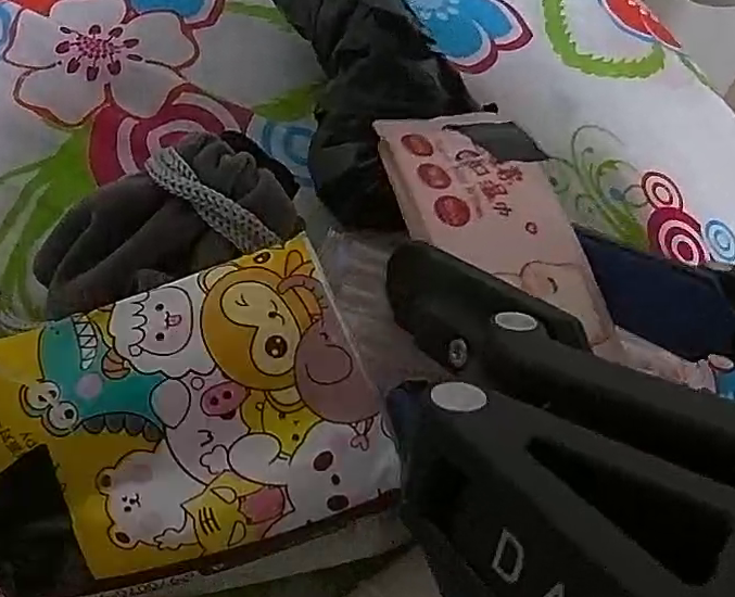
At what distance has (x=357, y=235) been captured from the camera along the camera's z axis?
181mm

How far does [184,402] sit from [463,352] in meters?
0.048

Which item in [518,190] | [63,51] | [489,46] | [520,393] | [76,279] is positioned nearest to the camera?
[520,393]

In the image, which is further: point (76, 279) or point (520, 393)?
point (76, 279)

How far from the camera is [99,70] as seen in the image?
195mm

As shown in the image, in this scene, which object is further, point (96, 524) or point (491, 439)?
point (96, 524)

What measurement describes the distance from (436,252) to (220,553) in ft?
0.229

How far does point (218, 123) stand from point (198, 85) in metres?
0.019

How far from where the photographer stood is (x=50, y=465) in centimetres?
10.2

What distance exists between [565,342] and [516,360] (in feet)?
0.046

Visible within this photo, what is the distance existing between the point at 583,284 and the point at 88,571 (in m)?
0.118

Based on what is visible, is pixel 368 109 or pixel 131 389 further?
pixel 368 109

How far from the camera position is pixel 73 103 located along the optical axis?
0.614 feet

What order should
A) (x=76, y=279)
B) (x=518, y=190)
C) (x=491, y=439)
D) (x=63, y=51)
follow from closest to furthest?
1. (x=491, y=439)
2. (x=76, y=279)
3. (x=518, y=190)
4. (x=63, y=51)

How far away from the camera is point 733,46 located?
112.6 centimetres

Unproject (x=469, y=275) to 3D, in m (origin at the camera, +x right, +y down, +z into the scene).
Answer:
(0.019, -0.004, 0.124)

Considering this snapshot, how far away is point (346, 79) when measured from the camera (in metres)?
0.172

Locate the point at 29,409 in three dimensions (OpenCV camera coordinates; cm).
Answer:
(-5.6, 2.0, 10.2)

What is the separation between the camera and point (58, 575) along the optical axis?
99mm

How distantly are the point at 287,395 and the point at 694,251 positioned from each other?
0.528 feet

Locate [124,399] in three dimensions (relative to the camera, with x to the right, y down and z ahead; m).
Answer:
(-0.040, 0.018, 0.107)

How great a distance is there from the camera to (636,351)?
0.164 metres

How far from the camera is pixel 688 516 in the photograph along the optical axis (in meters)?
0.063
